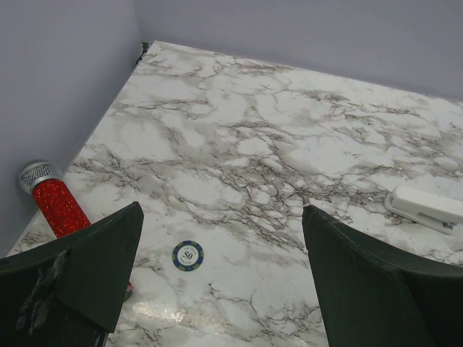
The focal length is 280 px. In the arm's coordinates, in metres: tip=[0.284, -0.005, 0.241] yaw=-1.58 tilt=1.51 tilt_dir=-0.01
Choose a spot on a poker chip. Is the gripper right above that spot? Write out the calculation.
Poker chip: pixel (189, 253)
Spot straight below the gripper: (209, 307)
Offset right in the image: about -0.029 m
Offset up in the image: about 0.064 m
Image right, in the arm's axes = (cos(yaw), sin(yaw)) = (cos(-1.58), sin(-1.58)) = (-0.009, -1.000)
Image up, in the arm's axes = (-sin(yaw), cos(yaw)) = (1.000, -0.009)
Move = offset right * image right + offset up * image up = -0.029 * (-0.009, -1.000) + 0.064 * (1.000, -0.009) = (0.064, 0.028) m
Target = tip + move = (0.284, -0.005) + (0.064, 0.028) = (0.348, 0.023) m
Length of the move = sqrt(0.064^2 + 0.028^2) = 0.070 m
Lined up (within 0.02 m)? 0.070 >= 0.02, so no
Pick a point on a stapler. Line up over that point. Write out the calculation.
Stapler: pixel (439, 212)
Spot straight below the gripper: (209, 307)
Offset right in the image: about 0.310 m
Offset up in the image: about 0.118 m
Image right, in the arm's axes = (cos(yaw), sin(yaw)) = (cos(-1.58), sin(-1.58)) = (-0.009, -1.000)
Image up, in the arm's axes = (-sin(yaw), cos(yaw)) = (1.000, -0.009)
Move = offset right * image right + offset up * image up = 0.310 * (-0.009, -1.000) + 0.118 * (1.000, -0.009) = (0.115, -0.311) m
Target = tip + move = (0.284, -0.005) + (0.115, -0.311) = (0.399, -0.316) m
Length of the move = sqrt(0.115^2 + (-0.311)^2) = 0.332 m
Lined up before the move (within 0.02 m)? 0.332 >= 0.02, so no
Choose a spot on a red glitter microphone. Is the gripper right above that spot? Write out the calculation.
Red glitter microphone: pixel (39, 176)
Spot straight below the gripper: (209, 307)
Offset right in the image: about -0.228 m
Offset up in the image: about 0.142 m
Image right, in the arm's axes = (cos(yaw), sin(yaw)) = (cos(-1.58), sin(-1.58)) = (-0.009, -1.000)
Image up, in the arm's axes = (-sin(yaw), cos(yaw)) = (1.000, -0.009)
Move = offset right * image right + offset up * image up = -0.228 * (-0.009, -1.000) + 0.142 * (1.000, -0.009) = (0.144, 0.227) m
Target = tip + move = (0.284, -0.005) + (0.144, 0.227) = (0.428, 0.222) m
Length of the move = sqrt(0.144^2 + 0.227^2) = 0.269 m
Lined up (within 0.02 m)? 0.269 >= 0.02, so no
